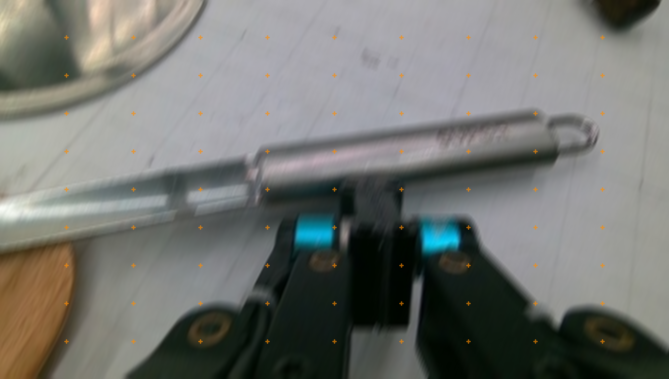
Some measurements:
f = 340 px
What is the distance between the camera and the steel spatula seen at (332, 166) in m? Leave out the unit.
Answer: 0.094
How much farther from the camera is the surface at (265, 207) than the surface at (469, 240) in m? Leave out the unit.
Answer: 0.032
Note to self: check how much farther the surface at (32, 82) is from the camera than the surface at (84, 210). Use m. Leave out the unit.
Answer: 0.030
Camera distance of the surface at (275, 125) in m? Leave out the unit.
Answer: 0.131
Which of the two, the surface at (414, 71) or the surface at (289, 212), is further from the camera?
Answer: surface at (414, 71)
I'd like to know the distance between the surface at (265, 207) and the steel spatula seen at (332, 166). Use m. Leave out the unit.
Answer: 0.029
